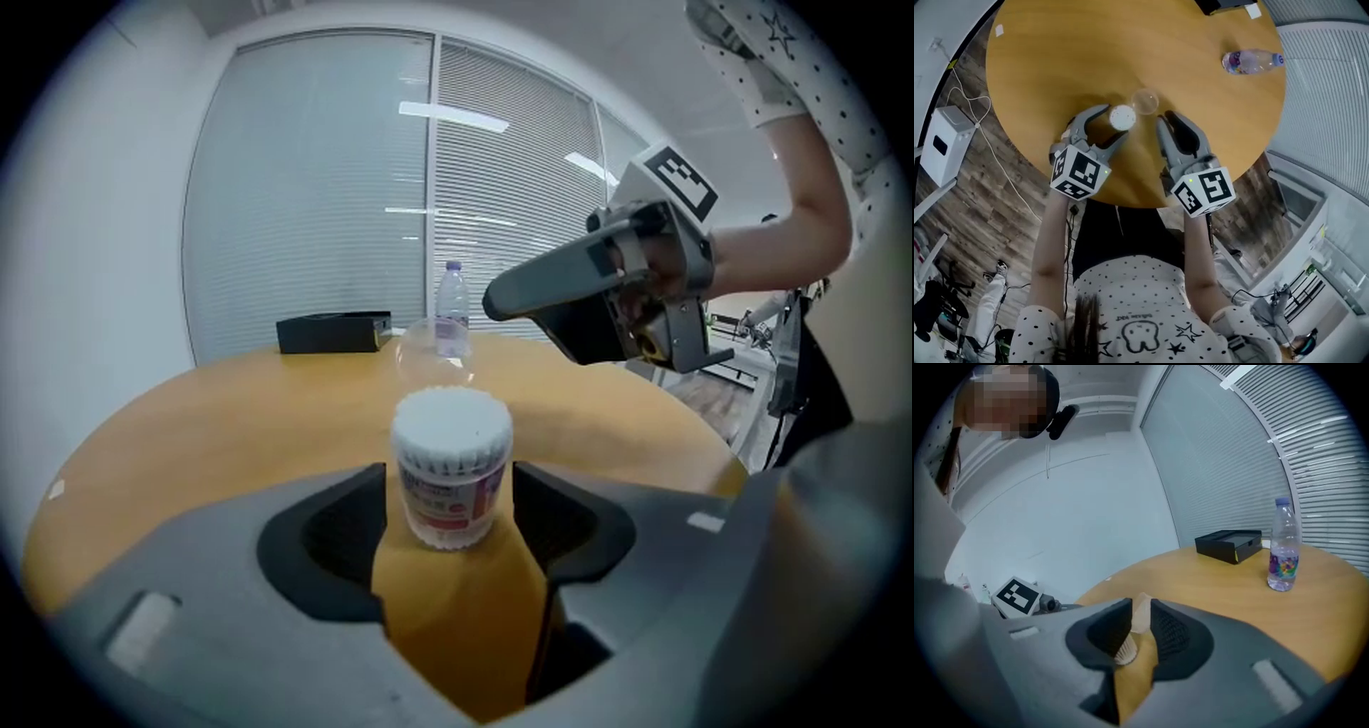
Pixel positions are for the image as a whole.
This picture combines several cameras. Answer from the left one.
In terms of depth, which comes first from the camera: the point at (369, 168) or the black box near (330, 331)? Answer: black box near (330, 331)
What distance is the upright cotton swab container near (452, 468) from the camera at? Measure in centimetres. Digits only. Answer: 7.8
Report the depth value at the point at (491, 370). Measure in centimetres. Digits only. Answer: 38.1
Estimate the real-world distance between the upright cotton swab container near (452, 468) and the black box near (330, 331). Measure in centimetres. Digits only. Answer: 48.5
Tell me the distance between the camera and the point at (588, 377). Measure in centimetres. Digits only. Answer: 34.6
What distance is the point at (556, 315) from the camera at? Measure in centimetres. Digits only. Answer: 15.9
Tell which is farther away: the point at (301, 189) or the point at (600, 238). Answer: point at (301, 189)
